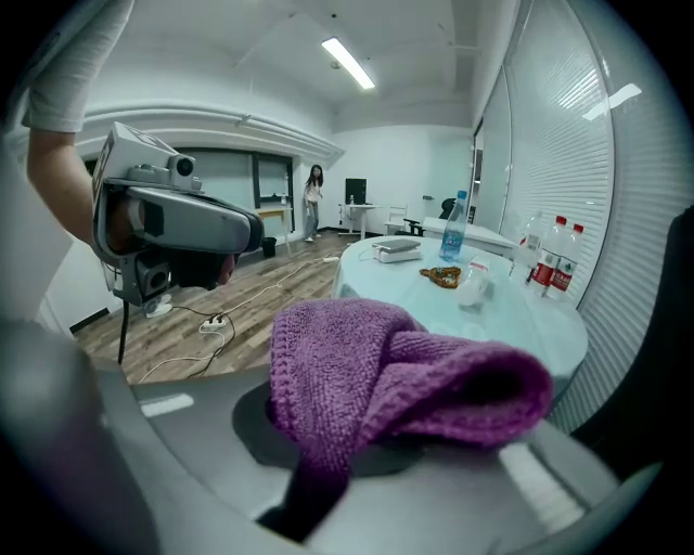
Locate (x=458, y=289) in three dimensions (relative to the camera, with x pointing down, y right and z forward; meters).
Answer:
(0.033, 0.210, 0.263)

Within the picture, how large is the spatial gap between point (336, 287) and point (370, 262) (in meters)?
0.120

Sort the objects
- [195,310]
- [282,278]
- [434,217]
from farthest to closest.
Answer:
1. [434,217]
2. [282,278]
3. [195,310]

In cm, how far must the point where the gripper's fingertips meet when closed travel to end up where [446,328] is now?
20.5

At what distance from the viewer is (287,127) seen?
211.8 centimetres

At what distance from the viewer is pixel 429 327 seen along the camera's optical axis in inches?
8.90

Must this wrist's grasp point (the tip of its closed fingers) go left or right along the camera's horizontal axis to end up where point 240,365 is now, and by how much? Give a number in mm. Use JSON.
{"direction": "left", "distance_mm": 650}

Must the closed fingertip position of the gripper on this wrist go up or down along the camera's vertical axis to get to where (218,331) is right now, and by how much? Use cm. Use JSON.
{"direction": "down", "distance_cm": 42.3}

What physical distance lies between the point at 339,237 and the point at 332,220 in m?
0.940

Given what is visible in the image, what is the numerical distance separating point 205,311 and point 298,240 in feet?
8.482

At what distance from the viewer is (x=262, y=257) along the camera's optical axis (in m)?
2.567

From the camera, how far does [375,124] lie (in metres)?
2.915

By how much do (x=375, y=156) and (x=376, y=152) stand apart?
4.08 inches

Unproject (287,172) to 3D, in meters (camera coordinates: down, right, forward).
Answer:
(-2.346, -1.308, 3.431)

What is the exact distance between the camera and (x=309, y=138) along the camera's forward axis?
2651mm

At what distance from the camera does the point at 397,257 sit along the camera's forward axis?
461 millimetres

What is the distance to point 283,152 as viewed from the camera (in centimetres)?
289.1

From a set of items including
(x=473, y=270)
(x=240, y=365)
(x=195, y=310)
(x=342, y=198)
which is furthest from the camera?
(x=342, y=198)

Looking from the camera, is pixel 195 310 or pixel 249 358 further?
pixel 195 310

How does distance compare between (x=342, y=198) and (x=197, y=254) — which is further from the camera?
(x=342, y=198)

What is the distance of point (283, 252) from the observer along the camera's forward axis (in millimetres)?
2814

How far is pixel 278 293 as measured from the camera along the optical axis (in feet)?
5.361

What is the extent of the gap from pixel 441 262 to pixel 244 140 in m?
3.392

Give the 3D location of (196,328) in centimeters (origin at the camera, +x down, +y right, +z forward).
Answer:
(48.3, -123.8, 107.2)

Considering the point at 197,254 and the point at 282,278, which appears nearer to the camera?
the point at 197,254

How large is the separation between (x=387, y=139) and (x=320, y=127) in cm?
160.8

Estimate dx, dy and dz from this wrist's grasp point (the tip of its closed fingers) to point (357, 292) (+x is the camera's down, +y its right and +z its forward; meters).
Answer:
(-0.014, 0.034, 0.207)
